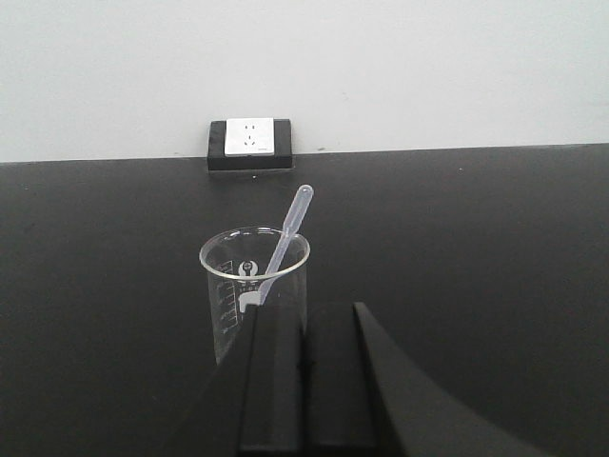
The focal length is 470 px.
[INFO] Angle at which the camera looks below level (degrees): 25
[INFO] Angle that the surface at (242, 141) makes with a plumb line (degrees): 58
